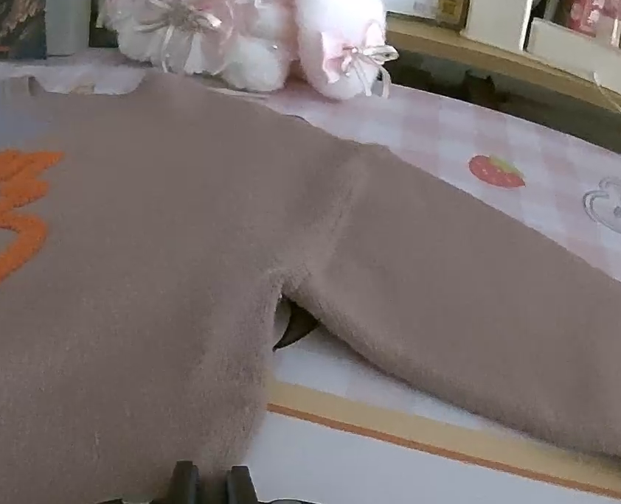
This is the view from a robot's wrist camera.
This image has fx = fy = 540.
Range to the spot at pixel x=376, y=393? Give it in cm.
Roughly 19.6 cm.
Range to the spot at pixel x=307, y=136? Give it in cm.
Roughly 32.2 cm.
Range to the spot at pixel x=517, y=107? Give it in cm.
Roughly 49.9 cm.
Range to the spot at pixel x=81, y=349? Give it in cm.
Roughly 18.4 cm.
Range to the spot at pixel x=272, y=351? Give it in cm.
Roughly 19.6 cm.
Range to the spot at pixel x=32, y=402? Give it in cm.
Roughly 16.3 cm.
